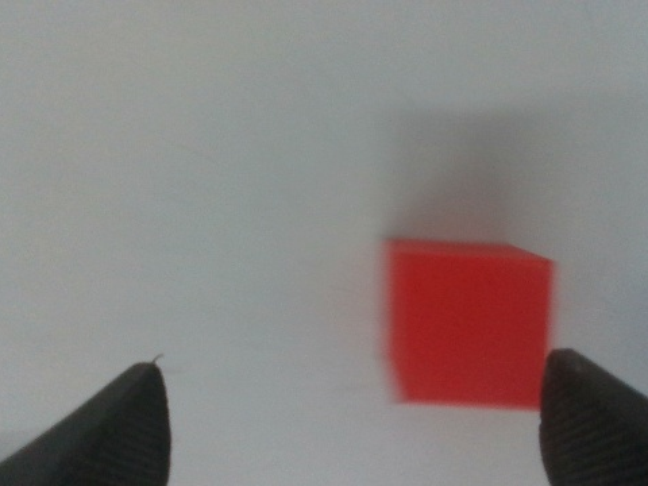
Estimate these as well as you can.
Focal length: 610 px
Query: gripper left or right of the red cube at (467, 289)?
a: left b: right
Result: a
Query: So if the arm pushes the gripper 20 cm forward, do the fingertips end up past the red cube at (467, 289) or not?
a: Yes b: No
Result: a
